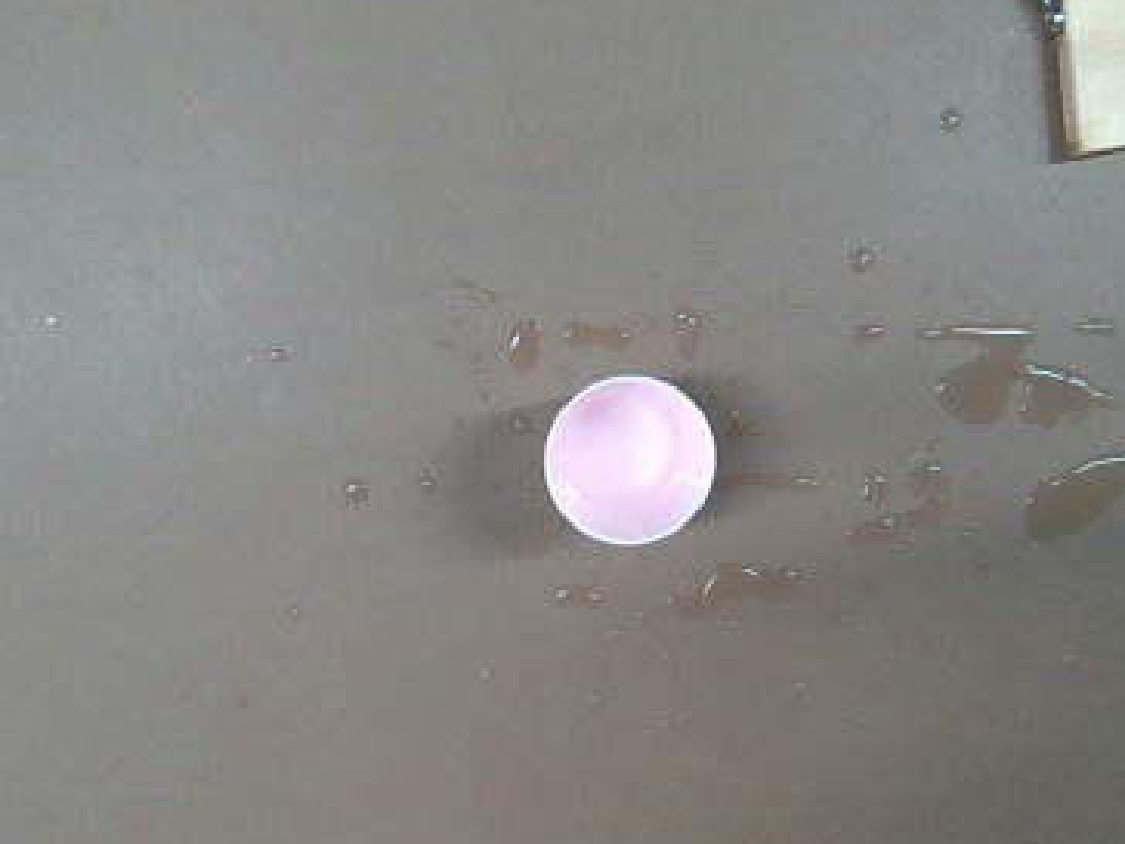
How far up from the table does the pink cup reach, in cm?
Roughly 6 centimeters

